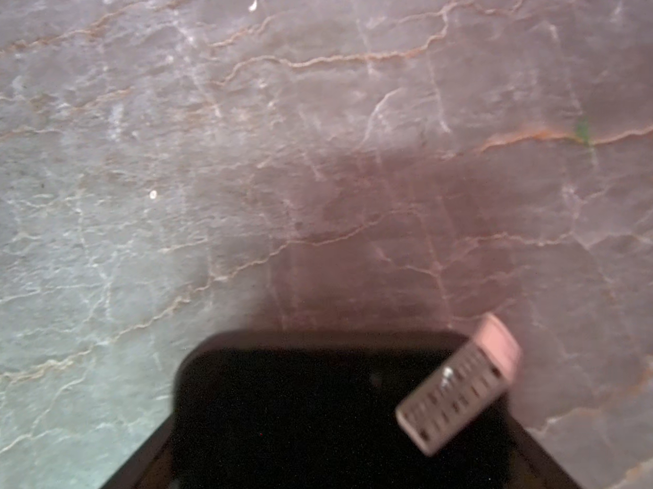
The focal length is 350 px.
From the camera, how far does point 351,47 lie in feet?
0.34

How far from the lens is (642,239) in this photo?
100 mm

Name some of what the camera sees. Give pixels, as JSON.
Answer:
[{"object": "black phone", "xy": [327, 403]}]

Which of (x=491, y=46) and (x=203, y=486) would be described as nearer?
(x=203, y=486)

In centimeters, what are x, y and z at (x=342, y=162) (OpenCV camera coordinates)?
(0.5, -2.3, 10.4)

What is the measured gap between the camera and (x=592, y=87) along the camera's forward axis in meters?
0.10

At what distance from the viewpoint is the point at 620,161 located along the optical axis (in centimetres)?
10.1

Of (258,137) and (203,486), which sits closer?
(203,486)

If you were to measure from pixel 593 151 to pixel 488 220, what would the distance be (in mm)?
37

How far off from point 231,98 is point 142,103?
1.06 inches

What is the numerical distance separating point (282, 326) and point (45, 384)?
0.07 m

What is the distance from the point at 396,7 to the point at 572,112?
0.200 feet

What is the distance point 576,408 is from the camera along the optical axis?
0.328 ft

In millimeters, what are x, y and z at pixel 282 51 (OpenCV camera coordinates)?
(-14, -55, 105)

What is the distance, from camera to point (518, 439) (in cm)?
7.8

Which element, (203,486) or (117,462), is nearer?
(203,486)

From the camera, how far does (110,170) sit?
0.346ft

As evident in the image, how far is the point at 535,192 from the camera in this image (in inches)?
4.01
